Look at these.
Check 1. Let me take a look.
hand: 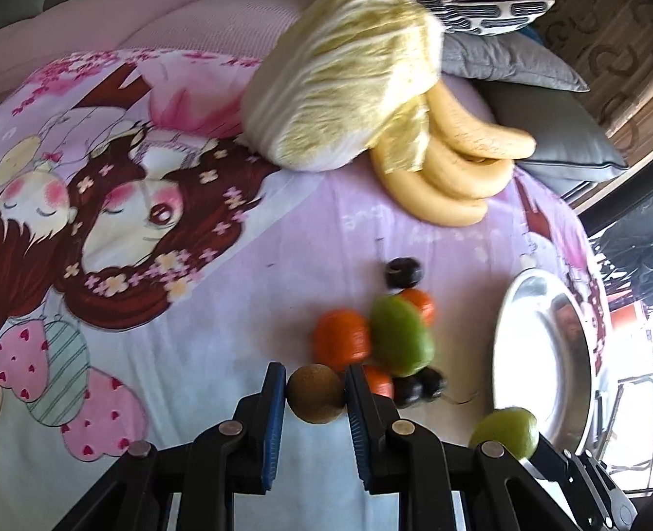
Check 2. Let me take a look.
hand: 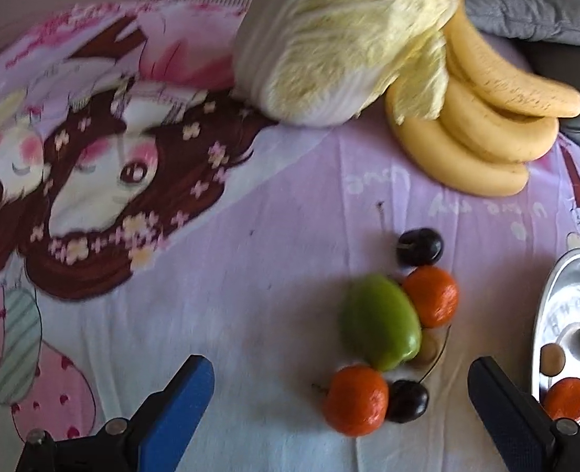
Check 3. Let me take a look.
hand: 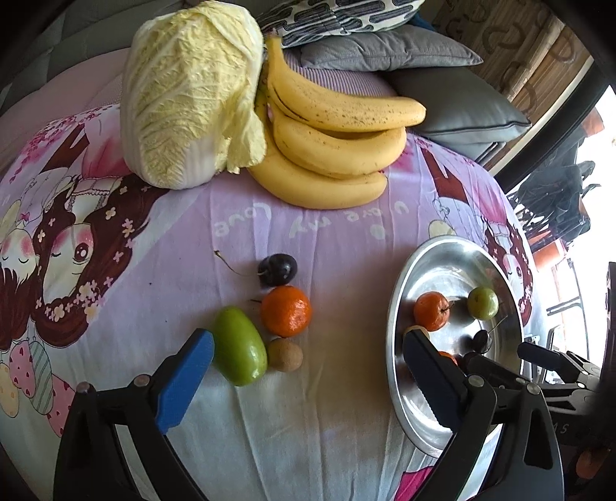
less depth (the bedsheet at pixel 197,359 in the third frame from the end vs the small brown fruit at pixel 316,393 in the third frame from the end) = The small brown fruit.
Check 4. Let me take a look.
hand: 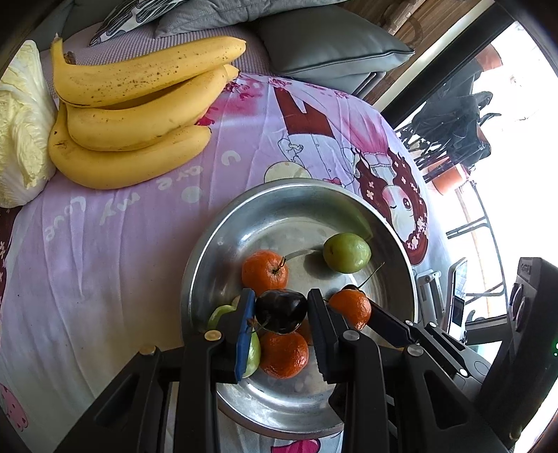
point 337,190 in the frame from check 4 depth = 8.3 in.
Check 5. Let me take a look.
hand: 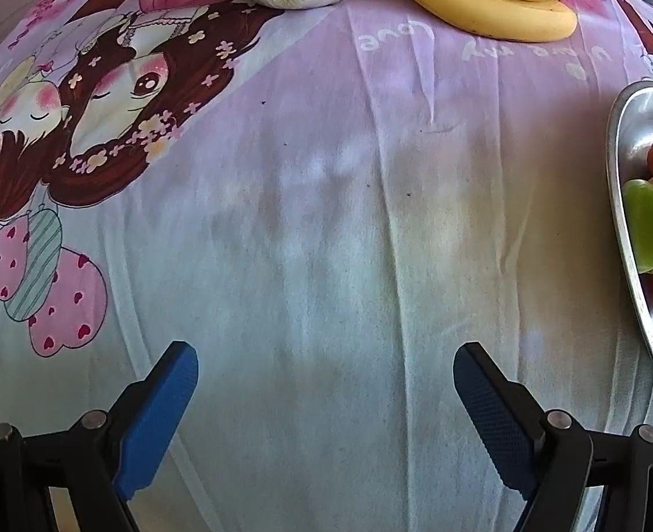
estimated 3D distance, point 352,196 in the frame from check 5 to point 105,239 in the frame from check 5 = 5.3 in.
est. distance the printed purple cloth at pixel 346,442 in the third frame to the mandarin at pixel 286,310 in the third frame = 4.8 in.
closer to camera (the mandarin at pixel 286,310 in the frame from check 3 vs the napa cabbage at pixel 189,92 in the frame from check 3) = The napa cabbage.
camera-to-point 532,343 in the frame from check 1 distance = 10.9 in.
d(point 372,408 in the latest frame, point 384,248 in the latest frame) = 2.8 in.
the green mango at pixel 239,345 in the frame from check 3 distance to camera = 5.5 in.
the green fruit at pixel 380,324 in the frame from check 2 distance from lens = 5.8 in.
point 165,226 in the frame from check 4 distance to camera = 6.5 in.
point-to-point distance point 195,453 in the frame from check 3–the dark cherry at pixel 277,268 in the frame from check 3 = 6.3 in.
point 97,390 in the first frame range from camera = 5.3 in.
